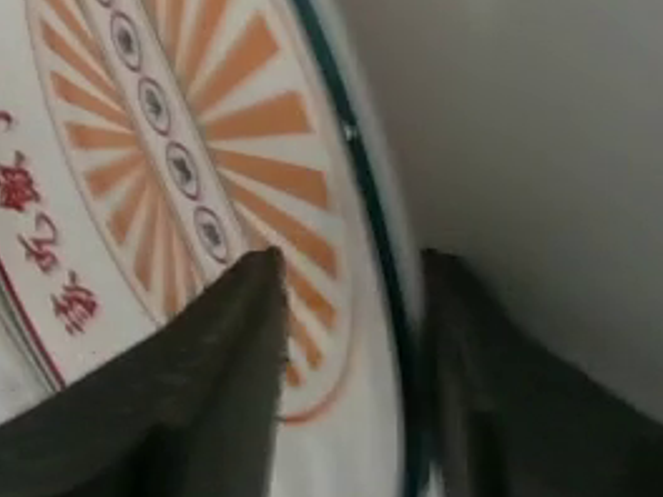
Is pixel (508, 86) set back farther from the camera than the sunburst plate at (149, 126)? Nope
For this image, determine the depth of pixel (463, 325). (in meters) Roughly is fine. 0.11 m
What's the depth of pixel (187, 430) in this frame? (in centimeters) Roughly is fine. 8 cm
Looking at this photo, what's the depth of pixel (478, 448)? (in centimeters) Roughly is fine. 8 cm
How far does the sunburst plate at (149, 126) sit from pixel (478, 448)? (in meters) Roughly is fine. 0.13 m
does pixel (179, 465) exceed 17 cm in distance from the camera Nope
